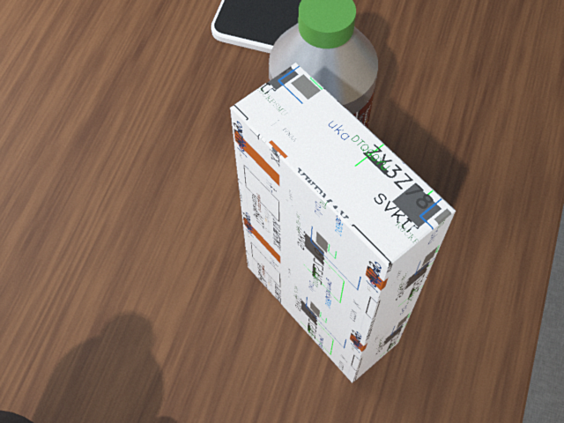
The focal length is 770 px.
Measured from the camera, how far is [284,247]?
0.395 metres

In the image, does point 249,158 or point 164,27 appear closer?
point 249,158

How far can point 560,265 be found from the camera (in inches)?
50.62

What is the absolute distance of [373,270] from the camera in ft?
1.027

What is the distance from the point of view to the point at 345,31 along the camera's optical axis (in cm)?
39.8

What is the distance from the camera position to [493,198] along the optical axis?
1.676 feet

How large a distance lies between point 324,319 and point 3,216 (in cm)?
23.2

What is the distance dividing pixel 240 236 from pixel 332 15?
0.537 feet

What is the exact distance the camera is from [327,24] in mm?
397

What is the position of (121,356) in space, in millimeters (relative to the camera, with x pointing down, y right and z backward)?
(87, -97, -463)

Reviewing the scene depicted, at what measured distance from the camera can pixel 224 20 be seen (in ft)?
1.871

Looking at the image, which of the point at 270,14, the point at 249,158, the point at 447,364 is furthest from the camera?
the point at 270,14

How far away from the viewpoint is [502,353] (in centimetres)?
46.3

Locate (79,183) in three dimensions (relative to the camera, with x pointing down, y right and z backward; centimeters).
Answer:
(-1.9, -13.6, -51.7)

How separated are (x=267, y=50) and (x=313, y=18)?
168 millimetres

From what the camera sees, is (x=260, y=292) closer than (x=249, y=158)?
No

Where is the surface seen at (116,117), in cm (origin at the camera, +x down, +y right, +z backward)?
(-6.6, -11.7, -54.1)

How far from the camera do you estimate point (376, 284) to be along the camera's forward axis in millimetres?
319

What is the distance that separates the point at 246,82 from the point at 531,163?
0.208 metres

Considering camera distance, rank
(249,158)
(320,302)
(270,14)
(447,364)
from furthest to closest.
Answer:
(270,14) > (447,364) > (320,302) > (249,158)

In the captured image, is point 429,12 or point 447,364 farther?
point 429,12

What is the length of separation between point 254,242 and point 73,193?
0.148 meters

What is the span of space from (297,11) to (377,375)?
27.8 centimetres
